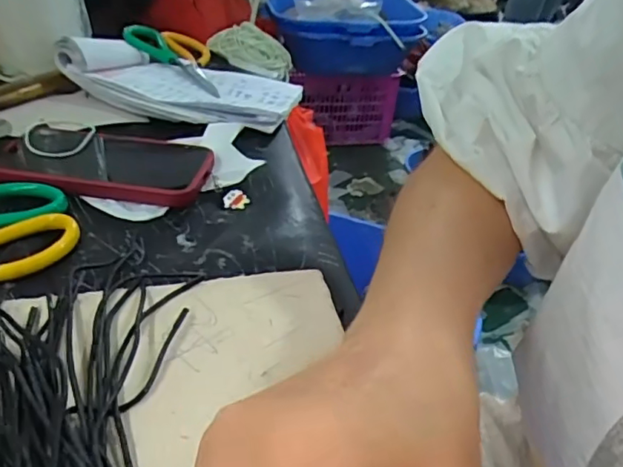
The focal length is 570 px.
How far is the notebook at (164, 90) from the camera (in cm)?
58.0
